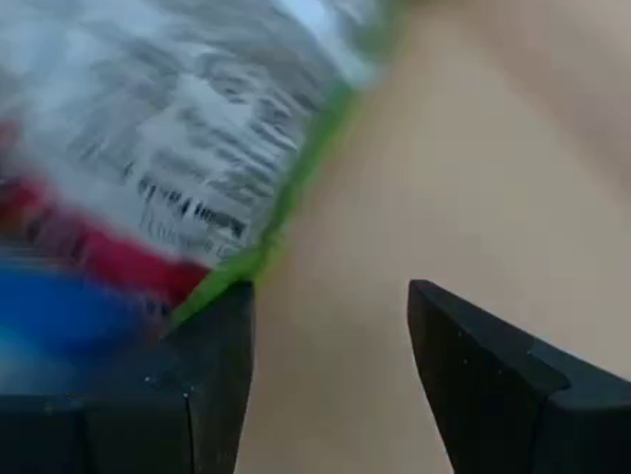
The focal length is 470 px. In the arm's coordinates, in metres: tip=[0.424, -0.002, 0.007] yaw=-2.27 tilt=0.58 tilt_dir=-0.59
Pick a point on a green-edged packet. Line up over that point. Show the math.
Green-edged packet: at (124, 141)
Spot straight below the gripper: (335, 300)
Offset right in the picture: about -0.052 m
Offset up in the picture: about 0.036 m
Picture right, in the arm's axes = (cos(yaw), sin(yaw)) = (cos(-2.27), sin(-2.27)) = (-0.644, -0.765)
Picture up, in the arm's axes = (-sin(yaw), cos(yaw)) = (0.765, -0.644)
Move = offset right * picture right + offset up * picture up = -0.052 * (-0.644, -0.765) + 0.036 * (0.765, -0.644) = (0.061, 0.017) m
New position = tip + move = (0.424, -0.002) + (0.061, 0.017) = (0.485, 0.015) m
Length of the move = sqrt(0.061^2 + 0.017^2) = 0.063 m
Lined up to begin with (within 0.02 m)? 0.063 >= 0.02, so no
